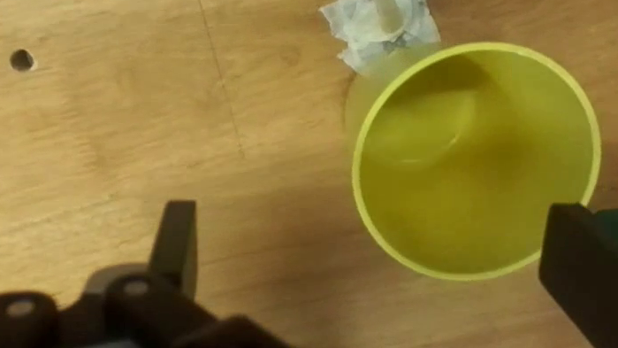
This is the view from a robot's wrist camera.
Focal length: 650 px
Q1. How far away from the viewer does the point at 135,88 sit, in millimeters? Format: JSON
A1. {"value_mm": 267}

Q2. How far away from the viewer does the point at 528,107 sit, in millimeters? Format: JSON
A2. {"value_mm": 238}

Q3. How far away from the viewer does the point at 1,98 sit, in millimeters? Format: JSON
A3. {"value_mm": 263}

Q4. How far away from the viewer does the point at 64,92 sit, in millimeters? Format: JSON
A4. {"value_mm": 265}

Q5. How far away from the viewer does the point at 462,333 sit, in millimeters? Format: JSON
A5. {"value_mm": 321}

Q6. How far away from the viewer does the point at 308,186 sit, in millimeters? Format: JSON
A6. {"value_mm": 289}

